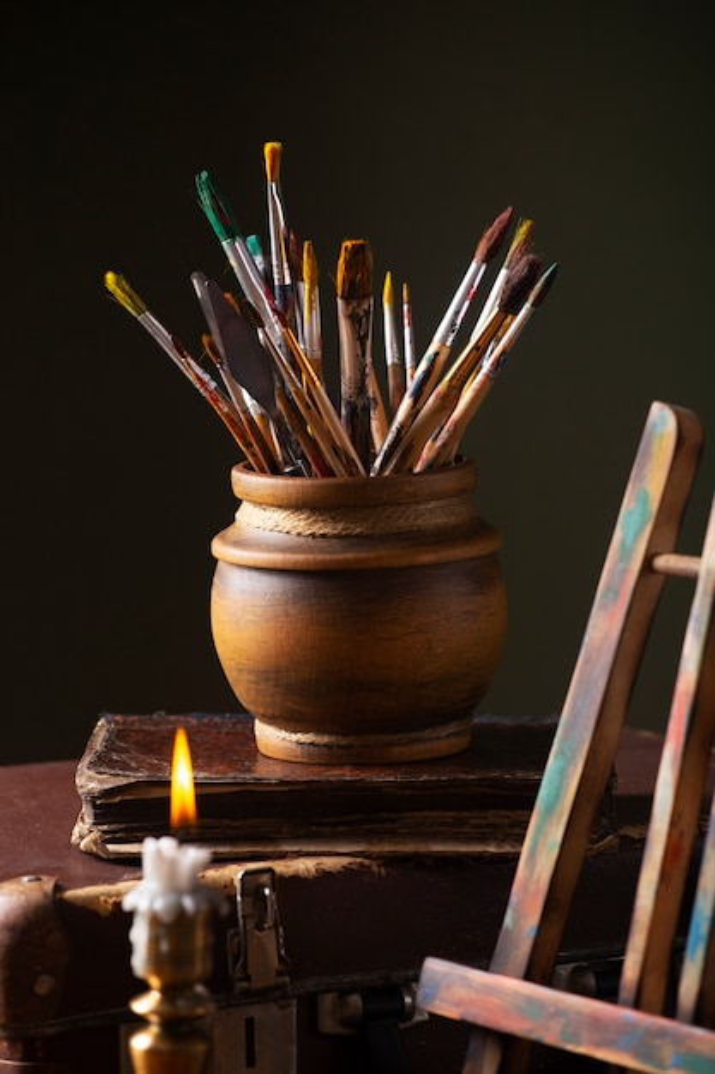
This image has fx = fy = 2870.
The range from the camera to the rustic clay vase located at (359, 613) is 1.5 m.
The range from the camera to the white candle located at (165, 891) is 1.1 m.
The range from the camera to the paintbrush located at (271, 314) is 1.5 m.
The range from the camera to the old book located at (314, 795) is 1.5 m.
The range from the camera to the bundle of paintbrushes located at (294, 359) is 1.5 m.
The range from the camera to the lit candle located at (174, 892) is 1.1 m.
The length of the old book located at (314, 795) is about 0.3 m.
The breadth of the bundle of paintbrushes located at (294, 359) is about 0.2 m.
